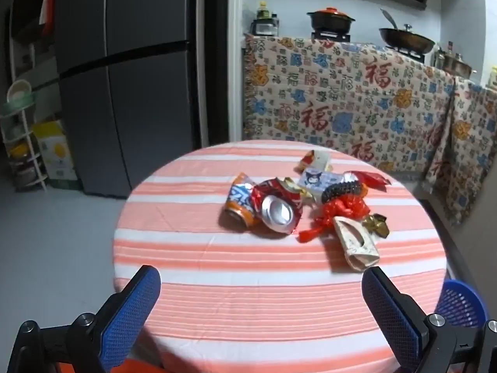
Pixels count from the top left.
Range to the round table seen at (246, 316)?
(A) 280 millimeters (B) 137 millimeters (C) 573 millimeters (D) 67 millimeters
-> (A) 280 millimeters
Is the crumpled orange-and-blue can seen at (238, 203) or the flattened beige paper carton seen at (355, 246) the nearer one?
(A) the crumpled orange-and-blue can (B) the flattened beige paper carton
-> (B) the flattened beige paper carton
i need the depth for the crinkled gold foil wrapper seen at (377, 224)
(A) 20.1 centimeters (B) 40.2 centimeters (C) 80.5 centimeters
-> (B) 40.2 centimeters
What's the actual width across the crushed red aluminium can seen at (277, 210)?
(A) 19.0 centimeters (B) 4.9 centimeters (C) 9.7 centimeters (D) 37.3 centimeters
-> (C) 9.7 centimeters
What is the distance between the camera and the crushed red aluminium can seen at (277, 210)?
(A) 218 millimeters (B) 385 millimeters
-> (B) 385 millimeters
